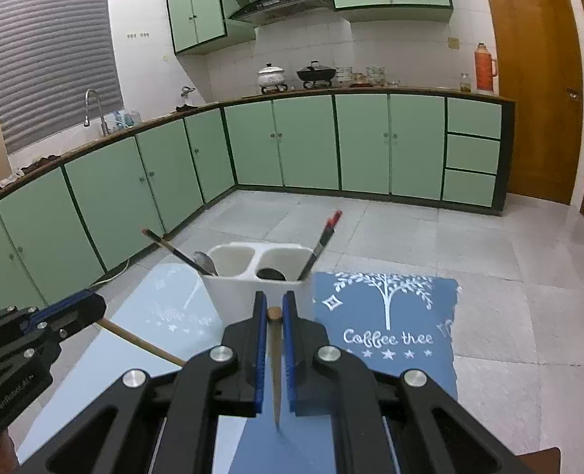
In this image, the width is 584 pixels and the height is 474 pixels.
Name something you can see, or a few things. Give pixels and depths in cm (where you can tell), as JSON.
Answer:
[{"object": "stick", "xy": [276, 371]}, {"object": "metal spoon", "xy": [205, 263], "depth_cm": 36.7}]

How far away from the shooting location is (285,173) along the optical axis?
7.030 ft

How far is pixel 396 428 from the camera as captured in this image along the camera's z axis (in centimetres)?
6.3

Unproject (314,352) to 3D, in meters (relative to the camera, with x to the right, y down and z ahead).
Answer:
(0.008, 0.037, 0.083)

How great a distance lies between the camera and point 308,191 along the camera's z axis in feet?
7.020

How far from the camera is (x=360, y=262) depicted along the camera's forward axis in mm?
1357

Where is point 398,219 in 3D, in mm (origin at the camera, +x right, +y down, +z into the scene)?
(670, -107, 1667)

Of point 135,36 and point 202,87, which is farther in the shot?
point 202,87

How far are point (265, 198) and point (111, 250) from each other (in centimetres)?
121.9

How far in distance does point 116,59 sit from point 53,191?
131.9 centimetres

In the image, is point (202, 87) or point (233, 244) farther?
point (202, 87)

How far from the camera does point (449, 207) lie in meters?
1.685

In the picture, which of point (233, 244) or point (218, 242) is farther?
point (218, 242)

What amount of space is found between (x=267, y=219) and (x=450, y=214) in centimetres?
123.7

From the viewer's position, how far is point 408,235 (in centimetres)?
149.9

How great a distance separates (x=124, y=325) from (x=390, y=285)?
19.08 inches

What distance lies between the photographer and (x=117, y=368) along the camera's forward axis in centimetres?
34.7

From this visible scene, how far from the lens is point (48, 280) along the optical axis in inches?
40.83
